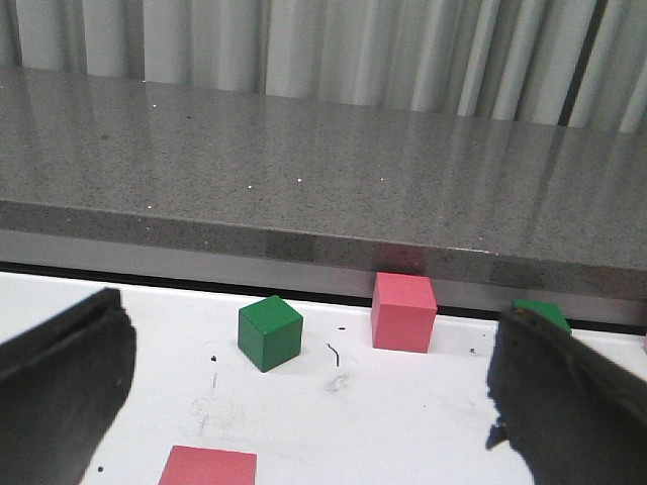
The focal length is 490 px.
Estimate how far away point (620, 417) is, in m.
0.07
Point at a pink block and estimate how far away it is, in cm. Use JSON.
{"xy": [402, 312], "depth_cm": 51.7}
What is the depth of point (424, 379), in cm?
50.6
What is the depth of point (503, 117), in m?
1.14
